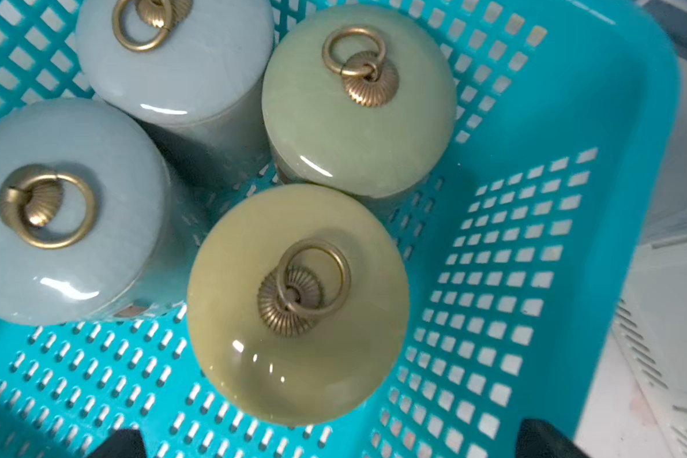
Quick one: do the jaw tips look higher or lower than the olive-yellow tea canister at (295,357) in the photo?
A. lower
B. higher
A
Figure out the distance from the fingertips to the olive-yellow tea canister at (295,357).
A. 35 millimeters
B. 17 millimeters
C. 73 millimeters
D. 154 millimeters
A
